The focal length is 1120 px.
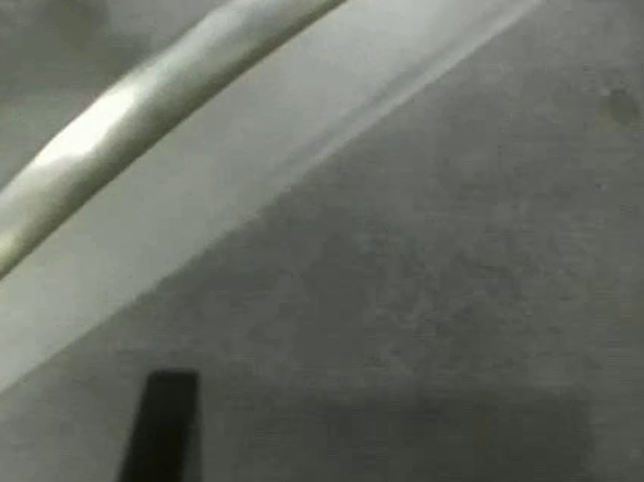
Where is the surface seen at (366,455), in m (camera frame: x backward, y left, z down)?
(-0.292, -0.012, 0.057)

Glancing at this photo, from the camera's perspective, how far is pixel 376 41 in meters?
1.19

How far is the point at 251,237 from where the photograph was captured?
0.944 ft

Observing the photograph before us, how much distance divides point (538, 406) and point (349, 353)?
0.05 metres

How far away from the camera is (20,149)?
118.4cm

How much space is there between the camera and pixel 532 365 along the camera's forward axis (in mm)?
290

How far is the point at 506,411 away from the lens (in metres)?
0.29

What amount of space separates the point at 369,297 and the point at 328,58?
0.92m

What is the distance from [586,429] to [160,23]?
0.96m

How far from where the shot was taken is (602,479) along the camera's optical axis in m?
0.29

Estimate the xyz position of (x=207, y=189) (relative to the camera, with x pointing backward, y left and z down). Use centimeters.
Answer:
(-119.4, 12.2, -5.5)

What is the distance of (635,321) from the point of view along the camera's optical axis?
288 mm

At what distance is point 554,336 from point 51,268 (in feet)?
3.18

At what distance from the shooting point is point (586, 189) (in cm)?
28.5

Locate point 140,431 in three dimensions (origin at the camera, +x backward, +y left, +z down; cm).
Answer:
(-13.4, 2.2, 2.3)

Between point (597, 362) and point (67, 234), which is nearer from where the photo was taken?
point (597, 362)

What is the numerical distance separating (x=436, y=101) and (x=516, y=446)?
0.303 ft

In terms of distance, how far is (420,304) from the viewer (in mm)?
289

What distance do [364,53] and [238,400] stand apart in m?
0.93

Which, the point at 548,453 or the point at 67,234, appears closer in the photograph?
the point at 548,453
